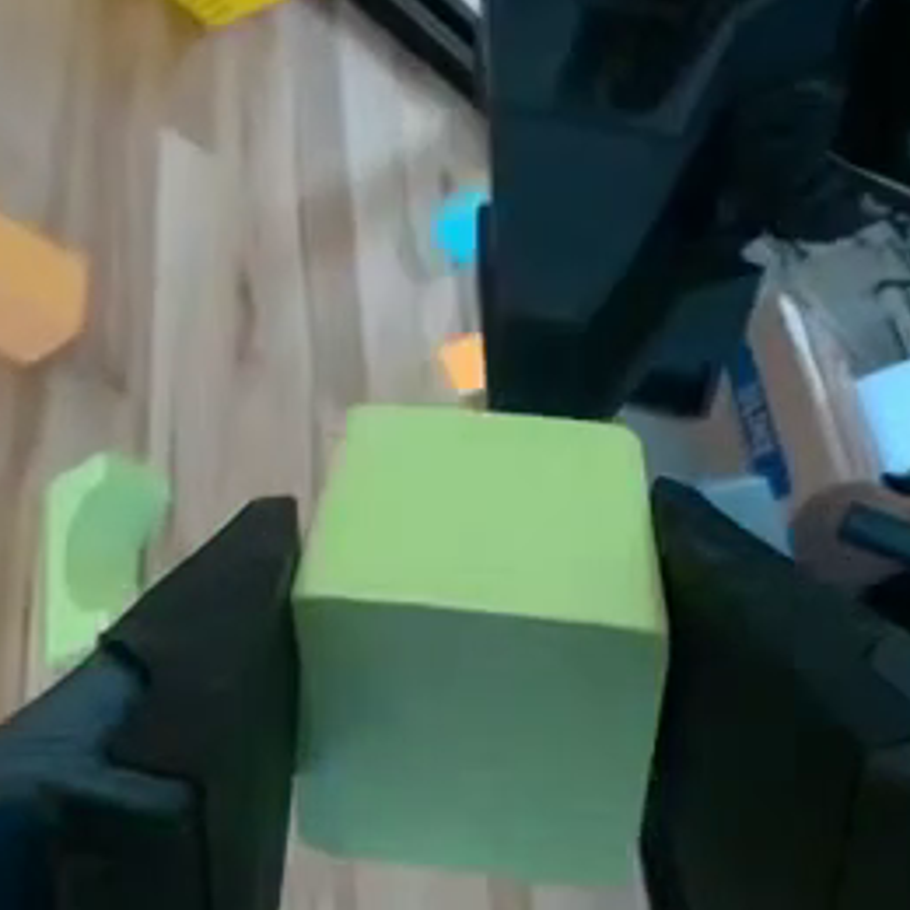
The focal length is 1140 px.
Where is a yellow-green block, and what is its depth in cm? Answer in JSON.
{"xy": [477, 635], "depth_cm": 9.0}
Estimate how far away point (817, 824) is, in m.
0.065
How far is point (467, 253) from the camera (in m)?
0.681
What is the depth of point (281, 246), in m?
0.540
